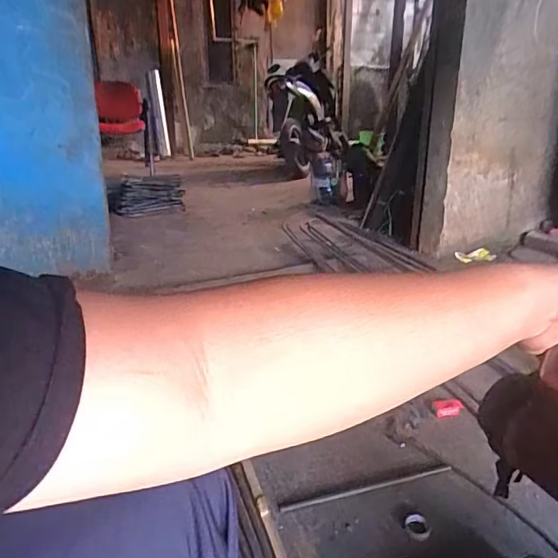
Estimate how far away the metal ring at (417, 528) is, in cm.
85.8
